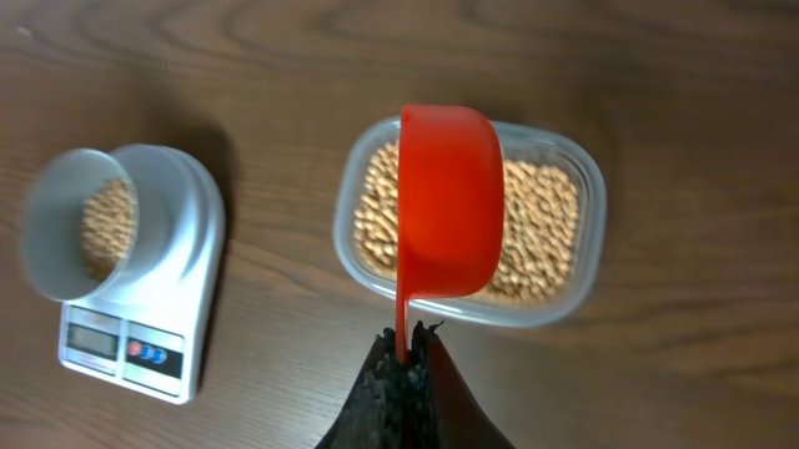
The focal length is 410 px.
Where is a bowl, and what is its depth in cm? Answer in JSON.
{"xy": [76, 175], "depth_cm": 33.6}
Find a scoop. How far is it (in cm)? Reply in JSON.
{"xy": [451, 200], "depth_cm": 10.3}
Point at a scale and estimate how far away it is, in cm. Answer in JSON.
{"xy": [131, 334], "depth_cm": 36.3}
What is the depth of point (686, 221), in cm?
28.0
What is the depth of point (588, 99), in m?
0.306
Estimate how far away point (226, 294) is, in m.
0.366
